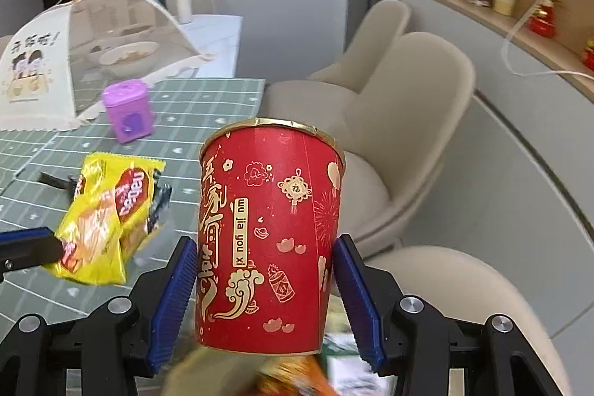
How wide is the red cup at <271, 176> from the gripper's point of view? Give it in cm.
Something like 5.2 cm.
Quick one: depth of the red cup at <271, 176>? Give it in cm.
It's about 11.4 cm away.
